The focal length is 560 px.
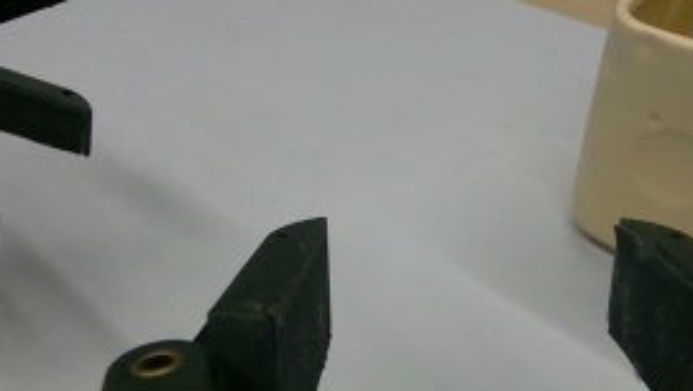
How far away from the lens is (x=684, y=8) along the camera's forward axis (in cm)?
22.0

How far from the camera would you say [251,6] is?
0.472 m

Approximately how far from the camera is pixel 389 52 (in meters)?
0.398

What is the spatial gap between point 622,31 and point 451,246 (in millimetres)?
121

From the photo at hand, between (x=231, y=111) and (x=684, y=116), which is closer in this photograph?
(x=684, y=116)

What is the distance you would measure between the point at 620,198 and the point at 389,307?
0.352 ft

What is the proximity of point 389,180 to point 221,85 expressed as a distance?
0.152 meters

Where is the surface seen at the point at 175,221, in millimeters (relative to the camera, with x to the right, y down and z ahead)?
(-85, 13, 296)

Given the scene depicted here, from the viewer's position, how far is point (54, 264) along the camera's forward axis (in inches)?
11.17

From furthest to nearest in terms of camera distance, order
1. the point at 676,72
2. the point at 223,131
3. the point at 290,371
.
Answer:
1. the point at 223,131
2. the point at 676,72
3. the point at 290,371

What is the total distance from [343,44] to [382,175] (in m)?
0.148

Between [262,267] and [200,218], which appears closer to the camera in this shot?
[262,267]

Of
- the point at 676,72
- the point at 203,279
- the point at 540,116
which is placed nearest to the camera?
the point at 676,72

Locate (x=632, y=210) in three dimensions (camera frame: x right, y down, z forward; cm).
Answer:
(11.8, 0.6, 21.6)

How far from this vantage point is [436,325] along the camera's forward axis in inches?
9.01

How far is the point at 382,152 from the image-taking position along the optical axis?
0.317 meters

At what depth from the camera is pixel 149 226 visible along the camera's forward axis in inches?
11.63

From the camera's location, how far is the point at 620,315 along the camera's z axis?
0.090 m

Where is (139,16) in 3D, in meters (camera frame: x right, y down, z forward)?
(-0.162, -0.142, 0.475)

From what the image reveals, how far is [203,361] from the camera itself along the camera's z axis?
2.63 inches

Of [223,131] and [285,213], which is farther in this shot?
[223,131]

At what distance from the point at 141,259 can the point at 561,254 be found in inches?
7.82

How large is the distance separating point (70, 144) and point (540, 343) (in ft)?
0.657
